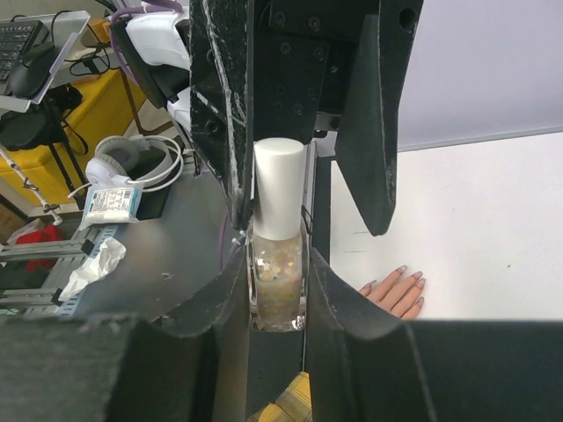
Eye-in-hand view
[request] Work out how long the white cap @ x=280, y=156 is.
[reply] about 3.3 cm
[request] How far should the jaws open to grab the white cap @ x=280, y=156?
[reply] about 1.4 cm
